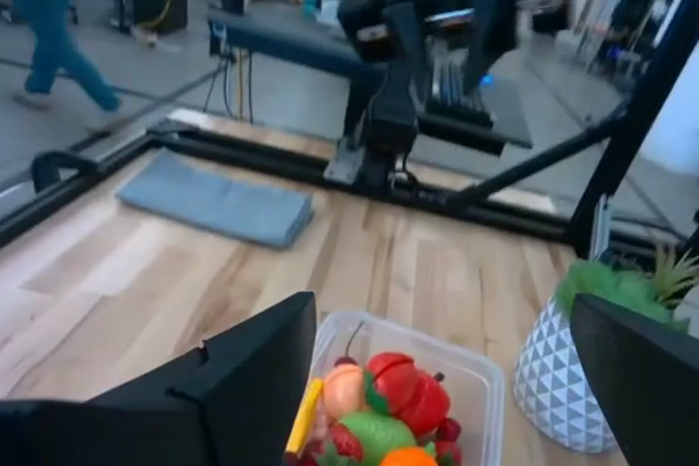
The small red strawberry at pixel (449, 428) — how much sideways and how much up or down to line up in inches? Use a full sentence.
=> Getting the TCP in line with the small red strawberry at pixel (449, 428) takes 1.1 inches right and 9.5 inches down.
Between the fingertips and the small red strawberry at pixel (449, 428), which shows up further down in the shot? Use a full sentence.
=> In the shot, the small red strawberry at pixel (449, 428) appears further down.
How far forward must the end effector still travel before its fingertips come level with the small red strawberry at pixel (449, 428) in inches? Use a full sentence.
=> Measured along the approach axis, the fingertips are short of the small red strawberry at pixel (449, 428) by 8.3 inches.
